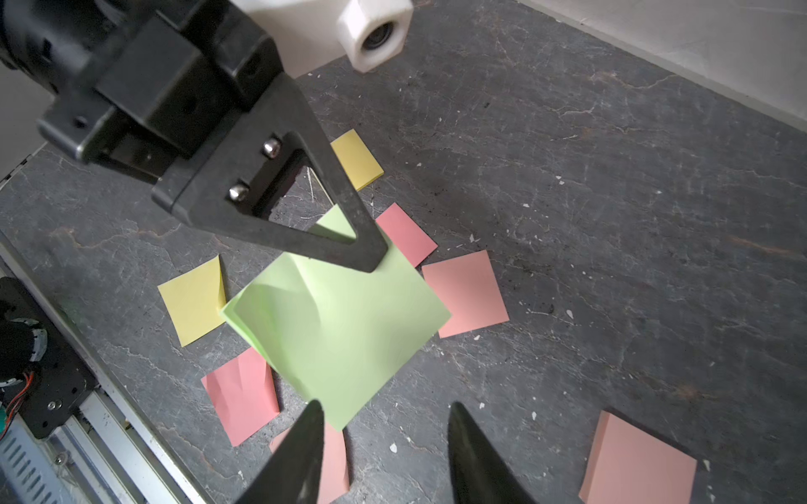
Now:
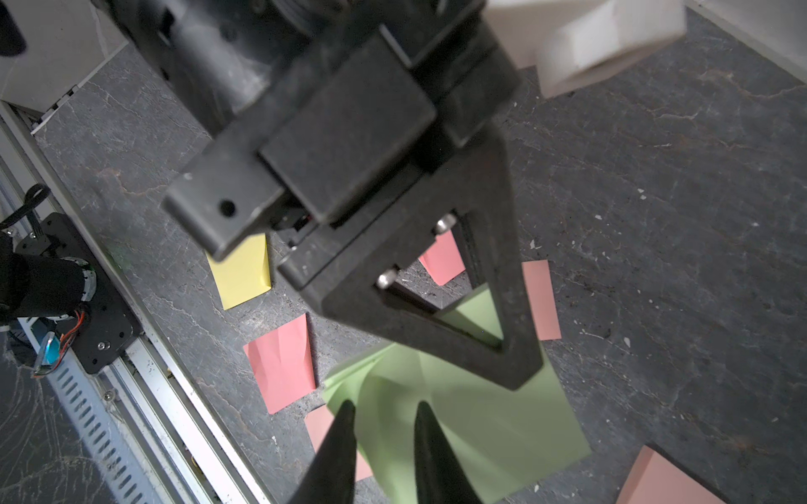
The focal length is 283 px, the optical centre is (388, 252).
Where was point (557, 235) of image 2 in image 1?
[492, 227]
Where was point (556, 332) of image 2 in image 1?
[504, 315]
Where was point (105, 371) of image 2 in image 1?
[56, 433]
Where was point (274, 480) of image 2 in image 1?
out of view
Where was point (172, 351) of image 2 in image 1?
[129, 399]
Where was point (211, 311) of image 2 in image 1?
[169, 351]
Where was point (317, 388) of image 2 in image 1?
[281, 410]
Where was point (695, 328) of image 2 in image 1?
[627, 291]
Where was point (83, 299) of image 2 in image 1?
[33, 359]
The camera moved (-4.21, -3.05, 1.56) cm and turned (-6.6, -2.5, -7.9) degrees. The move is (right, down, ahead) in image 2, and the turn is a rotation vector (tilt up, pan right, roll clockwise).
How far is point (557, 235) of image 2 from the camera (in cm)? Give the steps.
In image 1: (492, 227)
Lens distortion: small
With the camera's turn undone = (492, 227) rotated by (6.6, 2.5, 7.9) degrees = (513, 209)
Disparity in x = 513 - 557 = -44 px
Pixels from centre = 513 - 388 = 125 px
Depth = (focal length * move right - pixels from centre * move ahead) / disparity = (283 * (-4.21) - 125 * 1.56) / (-44) = (-1191.43 - 195) / (-44) = -1386.43 / (-44) = 31.5 cm
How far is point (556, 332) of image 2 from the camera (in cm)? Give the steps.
In image 1: (504, 315)
Lens distortion: small
With the camera's turn undone = (504, 315) rotated by (6.6, 2.5, 7.9) degrees = (508, 298)
Disparity in x = 508 - 556 = -48 px
Pixels from centre = 508 - 388 = 120 px
Depth = (focal length * move right - pixels from centre * move ahead) / disparity = (283 * (-4.21) - 120 * 1.56) / (-48) = (-1191.43 - 187.2) / (-48) = -1378.63 / (-48) = 28.7 cm
